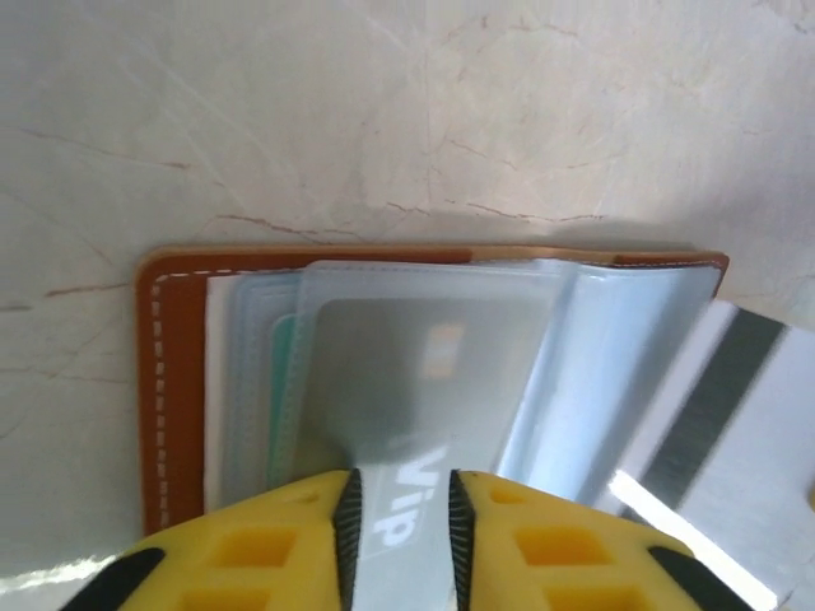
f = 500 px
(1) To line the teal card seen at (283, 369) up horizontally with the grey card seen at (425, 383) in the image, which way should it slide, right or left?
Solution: Right
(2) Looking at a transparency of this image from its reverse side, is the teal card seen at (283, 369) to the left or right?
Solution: Right
